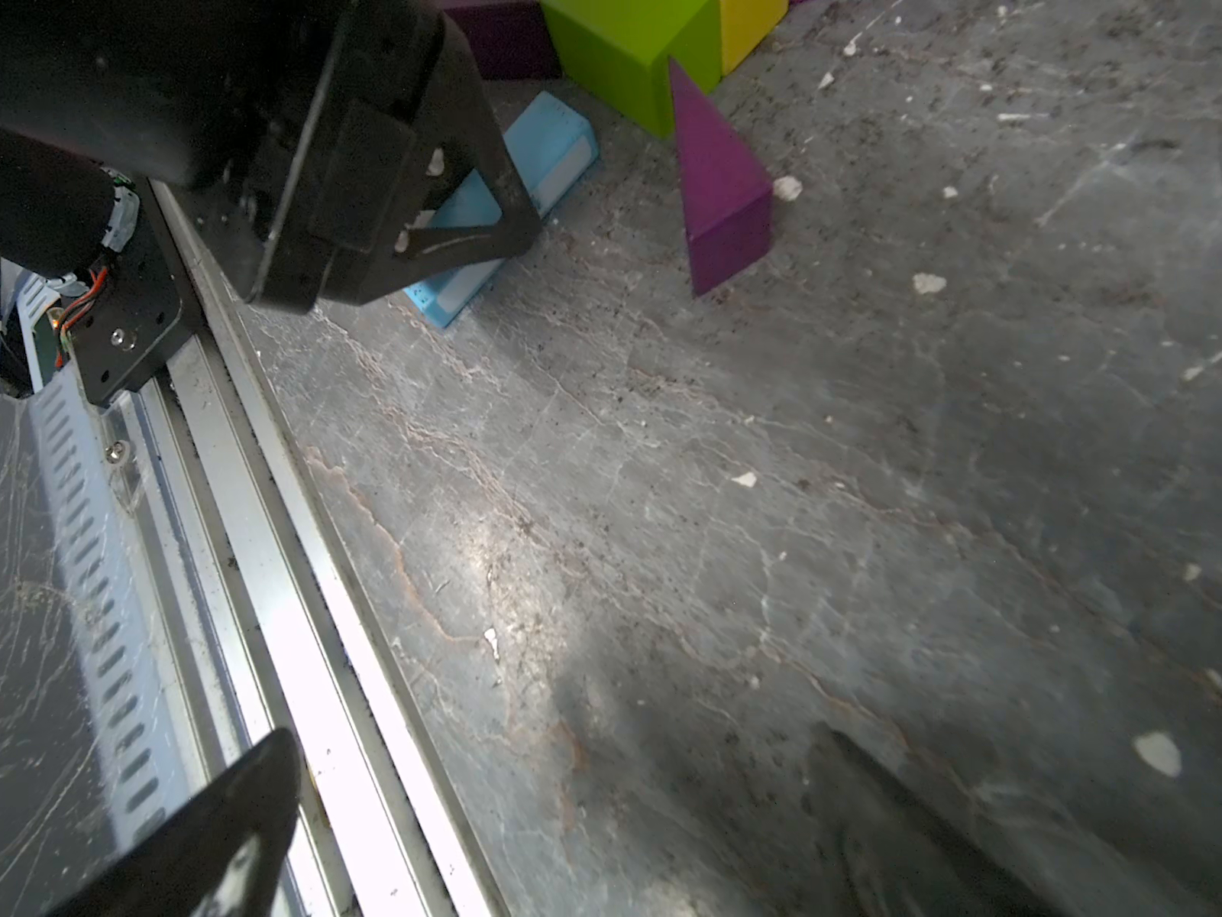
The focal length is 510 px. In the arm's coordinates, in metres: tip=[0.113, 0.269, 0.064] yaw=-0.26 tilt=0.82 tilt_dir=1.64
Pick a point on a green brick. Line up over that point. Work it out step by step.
Green brick: at (618, 40)
Spot straight below the gripper: (630, 710)
Error right in the picture ≈ 0.009 m, after correcting for the viewing angle (in raw pixels, the point is left of the landing spot)
Error up in the picture ≈ 0.189 m
Picture right, in the arm's axes = (cos(yaw), sin(yaw)) = (cos(-0.26), sin(-0.26)) = (0.966, -0.257)
Picture up, in the arm's axes = (-sin(yaw), cos(yaw)) = (0.257, 0.966)
Move = error right × picture right + error up × picture up = 0.009 × (0.966, -0.257) + 0.189 × (0.257, 0.966) = (0.057, 0.180) m
Target = tip + move = (0.113, 0.269) + (0.057, 0.180) = (0.170, 0.449) m
Length of the move = √(0.057² + 0.180²) = 0.189 m
Lined up before moving (within 0.02 m)? 0.189 ≥ 0.02, so no
